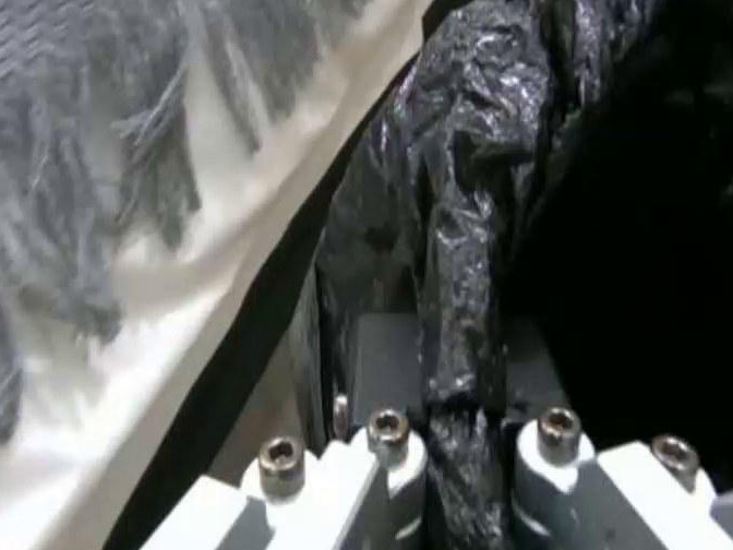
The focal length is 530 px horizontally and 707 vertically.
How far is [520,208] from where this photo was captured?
0.355 ft

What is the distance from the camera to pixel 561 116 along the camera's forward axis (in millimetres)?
113

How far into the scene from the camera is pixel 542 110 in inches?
4.29

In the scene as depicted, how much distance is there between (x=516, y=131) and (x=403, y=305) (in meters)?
0.039

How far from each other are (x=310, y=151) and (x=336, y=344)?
0.980ft

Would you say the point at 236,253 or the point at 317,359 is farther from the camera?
the point at 236,253

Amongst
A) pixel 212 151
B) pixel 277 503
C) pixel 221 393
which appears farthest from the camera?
pixel 221 393

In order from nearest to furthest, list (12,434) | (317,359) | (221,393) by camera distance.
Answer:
(317,359) < (12,434) < (221,393)

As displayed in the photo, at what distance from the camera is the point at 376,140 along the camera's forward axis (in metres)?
0.128

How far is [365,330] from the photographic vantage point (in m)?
0.116

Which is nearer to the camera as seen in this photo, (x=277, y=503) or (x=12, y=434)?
(x=277, y=503)

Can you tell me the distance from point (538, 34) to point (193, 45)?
245 mm

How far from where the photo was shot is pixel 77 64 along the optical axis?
0.841 ft

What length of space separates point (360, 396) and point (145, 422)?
0.255m

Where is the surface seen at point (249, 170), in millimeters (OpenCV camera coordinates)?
(-78, -52, 362)

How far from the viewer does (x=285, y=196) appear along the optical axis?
1.346 ft

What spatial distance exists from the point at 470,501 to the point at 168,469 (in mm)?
321

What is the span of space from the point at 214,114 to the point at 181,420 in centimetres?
15.6

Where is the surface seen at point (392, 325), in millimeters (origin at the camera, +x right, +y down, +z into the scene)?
(6, 8, 116)

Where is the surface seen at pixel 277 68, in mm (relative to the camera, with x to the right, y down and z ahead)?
(-60, -105, 368)

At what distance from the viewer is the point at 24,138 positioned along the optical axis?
0.780 ft

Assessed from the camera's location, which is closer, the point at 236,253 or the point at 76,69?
the point at 76,69

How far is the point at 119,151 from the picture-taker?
0.915 feet
